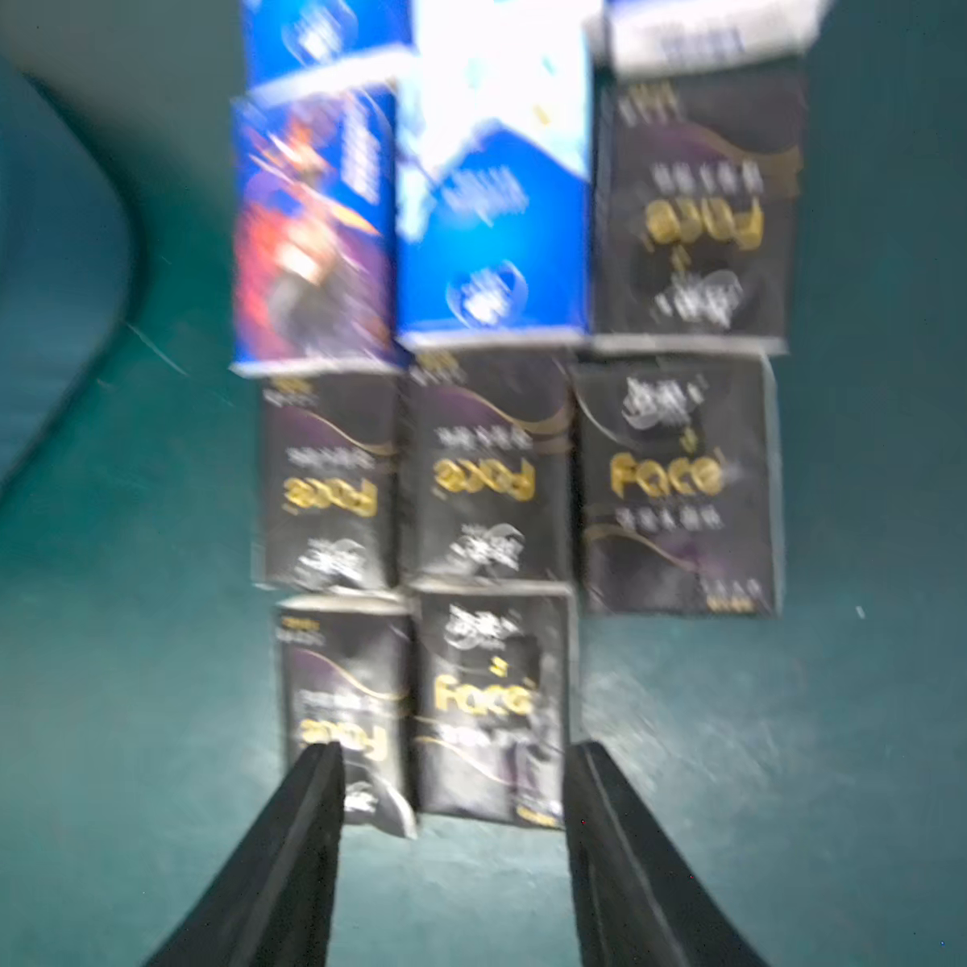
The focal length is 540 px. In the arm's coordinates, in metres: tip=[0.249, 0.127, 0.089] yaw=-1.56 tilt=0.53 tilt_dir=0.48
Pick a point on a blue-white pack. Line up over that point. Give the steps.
Blue-white pack: pixel (495, 85)
Spot straight below the gripper: (484, 672)
Gap right in the picture ≈ 0.004 m
Gap up in the picture ≈ 0.151 m
Picture right, in the arm's axes = (cos(yaw), sin(yaw)) = (cos(-1.56), sin(-1.56)) = (0.011, -1.000)
Picture up, in the arm's axes = (-sin(yaw), cos(yaw)) = (1.000, 0.011)
Move = gap right * picture right + gap up * picture up = 0.004 * (0.011, -1.000) + 0.151 * (1.000, 0.011) = (0.151, -0.002) m
Target = tip + move = (0.249, 0.127) + (0.151, -0.002) = (0.400, 0.125) m
Length of the move = sqrt(0.151^2 + (-0.002)^2) = 0.151 m
Lined up already (within 0.02 m)? 0.151 >= 0.02, so no
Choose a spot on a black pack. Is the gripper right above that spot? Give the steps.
Black pack: pixel (678, 421)
Spot straight below the gripper: (484, 672)
Gap right in the picture ≈ 0.051 m
Gap up in the picture ≈ 0.065 m
Picture right, in the arm's axes = (cos(yaw), sin(yaw)) = (cos(-1.56), sin(-1.56)) = (0.011, -1.000)
Picture up, in the arm's axes = (-sin(yaw), cos(yaw)) = (1.000, 0.011)
Move = gap right * picture right + gap up * picture up = 0.051 * (0.011, -1.000) + 0.065 * (1.000, 0.011) = (0.066, -0.050) m
Target = tip + move = (0.249, 0.127) + (0.066, -0.050) = (0.315, 0.077) m
Length of the move = sqrt(0.066^2 + (-0.050)^2) = 0.083 m
Lined up (within 0.02 m)? 0.083 >= 0.02, so no
